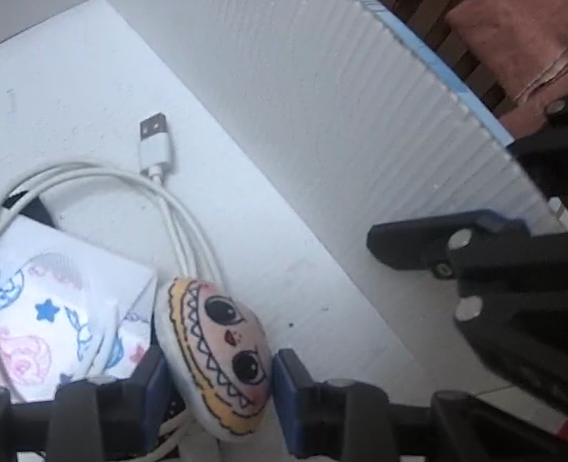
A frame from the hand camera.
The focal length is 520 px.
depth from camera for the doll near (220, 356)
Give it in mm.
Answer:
It's 139 mm away.
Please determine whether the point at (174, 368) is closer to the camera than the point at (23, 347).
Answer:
yes
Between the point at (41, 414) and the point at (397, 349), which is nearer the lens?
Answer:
It looks like the point at (41, 414) is nearer.
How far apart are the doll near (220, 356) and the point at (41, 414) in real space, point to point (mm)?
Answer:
About 59 mm apart.
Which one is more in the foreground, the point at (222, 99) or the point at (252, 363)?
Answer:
It looks like the point at (252, 363) is nearer.
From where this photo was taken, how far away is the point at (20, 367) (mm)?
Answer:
About 158 mm.
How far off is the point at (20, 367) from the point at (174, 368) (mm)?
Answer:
Estimated: 65 mm.
